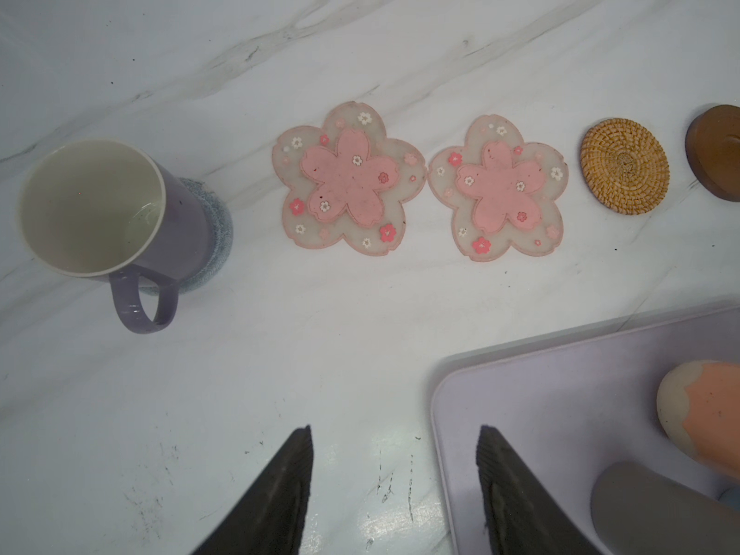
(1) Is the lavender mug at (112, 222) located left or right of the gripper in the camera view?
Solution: Left
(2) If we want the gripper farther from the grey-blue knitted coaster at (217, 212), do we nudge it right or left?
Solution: Right
